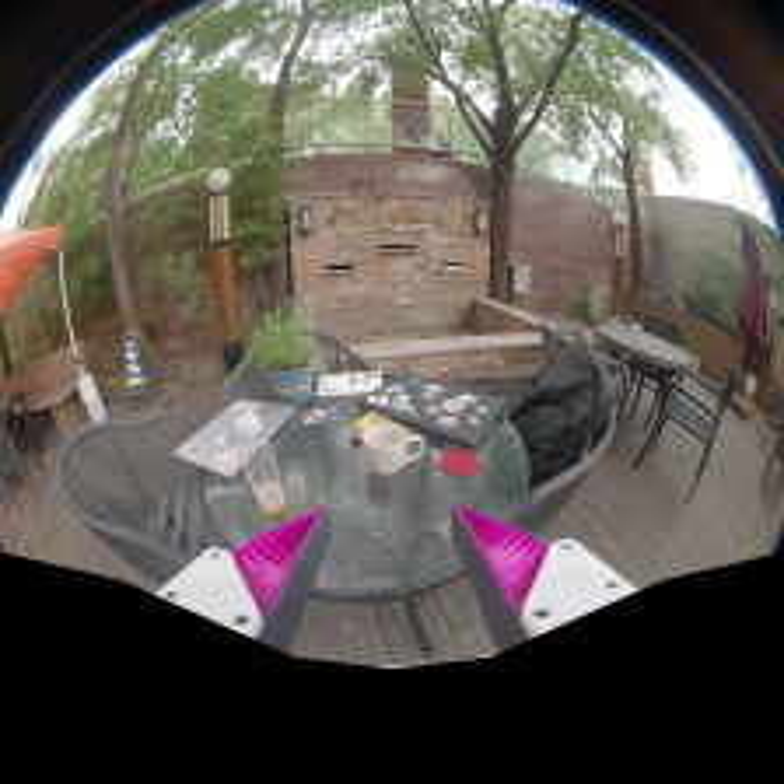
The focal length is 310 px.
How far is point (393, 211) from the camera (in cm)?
317.1
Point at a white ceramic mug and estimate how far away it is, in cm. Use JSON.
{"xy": [393, 456], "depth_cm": 60.2}
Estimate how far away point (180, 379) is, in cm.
288.9
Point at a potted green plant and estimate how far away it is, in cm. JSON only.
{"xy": [281, 344], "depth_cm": 87.2}
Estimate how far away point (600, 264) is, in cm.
391.3
